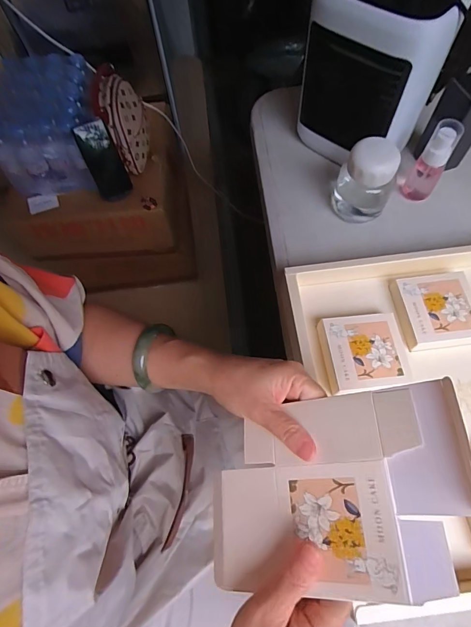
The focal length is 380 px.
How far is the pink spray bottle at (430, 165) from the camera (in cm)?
52.2
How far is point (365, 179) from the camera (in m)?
0.488
